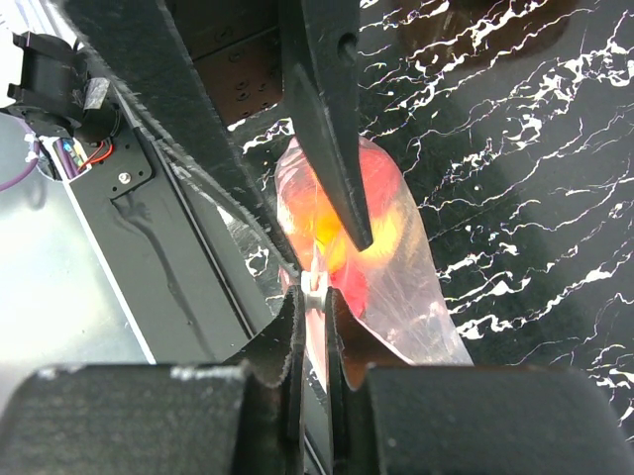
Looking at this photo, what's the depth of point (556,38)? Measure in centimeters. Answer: That's 46.0 cm.
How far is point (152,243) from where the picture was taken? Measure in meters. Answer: I'd say 0.493 m.
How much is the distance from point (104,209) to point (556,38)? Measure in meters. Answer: It's about 0.599 m.
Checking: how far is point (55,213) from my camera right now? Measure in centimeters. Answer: The camera is 51.0 cm from point (55,213).
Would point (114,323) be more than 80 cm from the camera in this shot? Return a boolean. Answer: false
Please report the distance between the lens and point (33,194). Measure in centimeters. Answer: It's 51.5 cm away.
